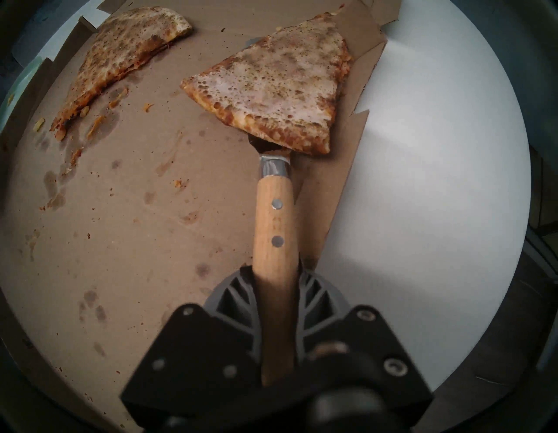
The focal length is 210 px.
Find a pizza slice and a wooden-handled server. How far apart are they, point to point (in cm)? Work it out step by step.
Pizza slice: at (283, 101), depth ~ 14.4 cm
Wooden-handled server: at (276, 245), depth ~ 9.7 cm
Difference across the image ~ 9.3 cm
Depth difference = 14.4 - 9.7 = 4.7 cm
Distance = sqrt(difference across the image**2 + depth difference**2) = sqrt(9.3**2 + 4.7**2) = 10.4 cm
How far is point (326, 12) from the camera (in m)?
0.20
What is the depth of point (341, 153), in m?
0.14
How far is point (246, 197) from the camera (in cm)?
15.9
